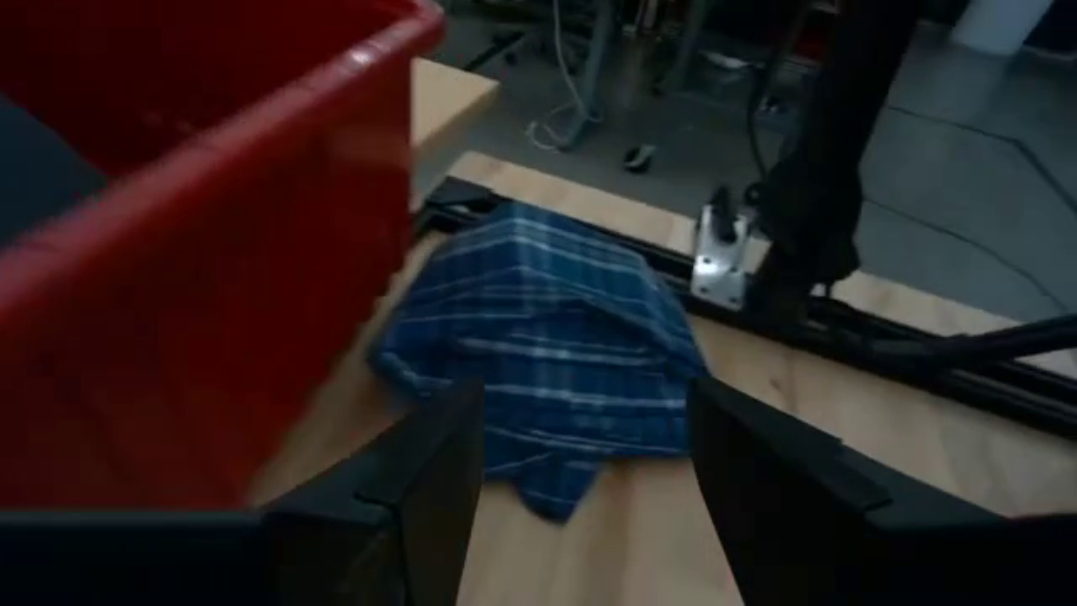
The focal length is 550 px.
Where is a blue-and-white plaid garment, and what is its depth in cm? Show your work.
Pixel: (541, 310)
Edges: (440, 247), (656, 457)
Size in the image = √((656 − 440)² + (457 − 247)²) = 301 px
Actual size ≈ 22.5 cm
Depth = focal length × actual size ÷ size in the image = 550 × 22.5 ÷ 301 = 41.1 cm
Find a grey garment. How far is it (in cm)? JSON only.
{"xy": [46, 175], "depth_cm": 27.8}
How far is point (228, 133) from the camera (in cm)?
20.5
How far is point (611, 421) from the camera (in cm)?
39.3
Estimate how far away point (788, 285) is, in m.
0.516
